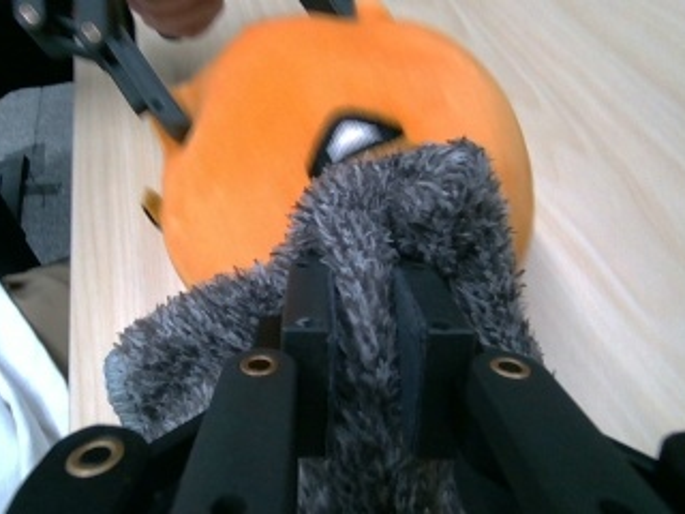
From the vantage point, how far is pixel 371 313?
8.5 cm

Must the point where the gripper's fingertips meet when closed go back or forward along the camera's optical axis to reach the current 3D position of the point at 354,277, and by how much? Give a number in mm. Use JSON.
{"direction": "back", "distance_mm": 25}

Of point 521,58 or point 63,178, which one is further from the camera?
point 63,178

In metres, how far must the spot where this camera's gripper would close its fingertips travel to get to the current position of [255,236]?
0.032

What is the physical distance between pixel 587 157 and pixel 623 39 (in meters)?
0.102

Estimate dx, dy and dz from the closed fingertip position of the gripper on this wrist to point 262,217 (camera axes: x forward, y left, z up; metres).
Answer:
(0.015, 0.023, 0.020)

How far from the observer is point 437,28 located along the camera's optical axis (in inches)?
12.03

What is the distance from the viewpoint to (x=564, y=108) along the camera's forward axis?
0.253 meters

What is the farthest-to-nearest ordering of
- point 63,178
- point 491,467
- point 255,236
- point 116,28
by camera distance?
point 63,178 > point 116,28 > point 255,236 > point 491,467

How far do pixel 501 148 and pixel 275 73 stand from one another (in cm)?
7.3

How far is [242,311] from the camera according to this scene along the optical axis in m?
0.094

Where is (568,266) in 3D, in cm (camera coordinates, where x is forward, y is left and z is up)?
(20.0, -9.4, -0.4)

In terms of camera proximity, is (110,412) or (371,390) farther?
(110,412)

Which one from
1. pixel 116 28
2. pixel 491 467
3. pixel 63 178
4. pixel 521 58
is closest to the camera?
pixel 491 467

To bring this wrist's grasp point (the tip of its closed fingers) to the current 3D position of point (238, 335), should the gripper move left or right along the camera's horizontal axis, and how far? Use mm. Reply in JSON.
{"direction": "left", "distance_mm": 22}

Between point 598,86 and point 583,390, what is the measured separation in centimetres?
17.4

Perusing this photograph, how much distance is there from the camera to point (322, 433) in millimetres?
74

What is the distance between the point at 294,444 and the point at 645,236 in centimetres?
20.3

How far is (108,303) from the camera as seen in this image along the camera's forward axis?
0.208 metres

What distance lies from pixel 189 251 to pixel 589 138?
206mm

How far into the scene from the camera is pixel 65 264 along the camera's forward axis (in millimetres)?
338

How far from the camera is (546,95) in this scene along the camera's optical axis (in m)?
0.260

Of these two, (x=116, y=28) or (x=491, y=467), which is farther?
(x=116, y=28)

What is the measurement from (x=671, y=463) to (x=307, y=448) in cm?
4.8

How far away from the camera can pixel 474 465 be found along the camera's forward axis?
6.7 cm

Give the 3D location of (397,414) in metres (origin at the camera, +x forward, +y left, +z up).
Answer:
(0.082, -0.009, -0.027)

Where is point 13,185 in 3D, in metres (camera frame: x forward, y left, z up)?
(1.229, 0.919, 0.201)
